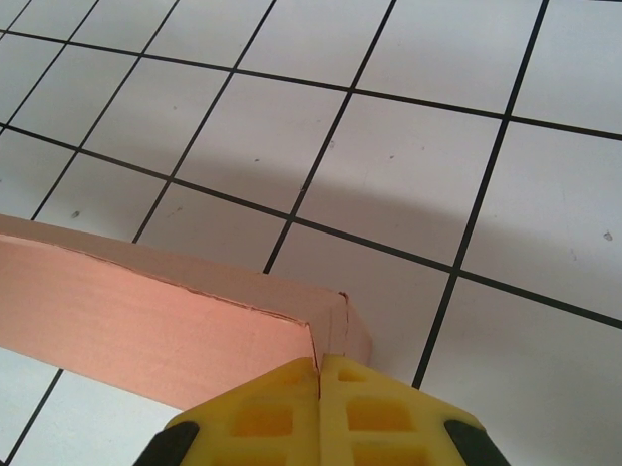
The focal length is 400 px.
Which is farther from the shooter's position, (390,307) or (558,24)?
(558,24)

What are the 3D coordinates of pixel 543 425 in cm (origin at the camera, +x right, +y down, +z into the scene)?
(10.2, 8.5, 17.3)

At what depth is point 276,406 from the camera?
7.1 cm

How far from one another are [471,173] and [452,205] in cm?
2.3

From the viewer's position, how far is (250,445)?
0.191ft

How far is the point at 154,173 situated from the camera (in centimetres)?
28.8

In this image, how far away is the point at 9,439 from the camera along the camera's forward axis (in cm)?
23.6

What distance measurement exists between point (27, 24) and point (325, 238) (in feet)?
1.373

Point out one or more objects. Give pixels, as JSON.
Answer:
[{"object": "paper box", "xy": [140, 311]}]

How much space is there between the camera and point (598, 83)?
22.7 centimetres

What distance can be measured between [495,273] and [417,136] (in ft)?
0.309

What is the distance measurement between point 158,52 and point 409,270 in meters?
0.285

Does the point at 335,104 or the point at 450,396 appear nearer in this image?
the point at 450,396

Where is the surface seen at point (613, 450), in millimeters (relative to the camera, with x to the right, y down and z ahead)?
(126, 91, 164)

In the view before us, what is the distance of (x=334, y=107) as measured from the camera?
268 millimetres

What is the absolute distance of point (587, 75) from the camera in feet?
0.755

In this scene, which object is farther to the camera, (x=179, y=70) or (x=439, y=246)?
(x=179, y=70)

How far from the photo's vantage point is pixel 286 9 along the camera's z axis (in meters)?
0.318
